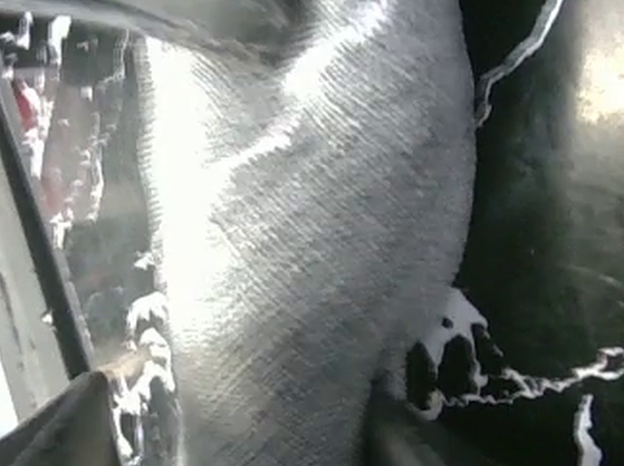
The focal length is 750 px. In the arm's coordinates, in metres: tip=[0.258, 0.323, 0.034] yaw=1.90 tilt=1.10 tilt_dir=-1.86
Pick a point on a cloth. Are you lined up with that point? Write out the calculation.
Cloth: pixel (308, 183)
Spot straight below the gripper: (333, 363)
Gap right in the image ≈ 0.030 m, after correcting for the viewing angle (in raw pixels, the point is left of the landing spot)
Gap up in the image ≈ 0.047 m
Image right, in the arm's axes = (cos(yaw), sin(yaw)) = (cos(1.90), sin(1.90)) = (-0.323, 0.946)
Image up, in the arm's axes = (-sin(yaw), cos(yaw)) = (-0.946, -0.323)
Move = gap right × image right + gap up × image up = 0.030 × (-0.323, 0.946) + 0.047 × (-0.946, -0.323) = (-0.054, 0.013) m
New position = tip + move = (0.258, 0.323) + (-0.054, 0.013) = (0.204, 0.336) m
Distance to move = √((-0.054)² + 0.013²) = 0.056 m
Lined up (within 0.02 m)? 0.056 ≥ 0.02, so no
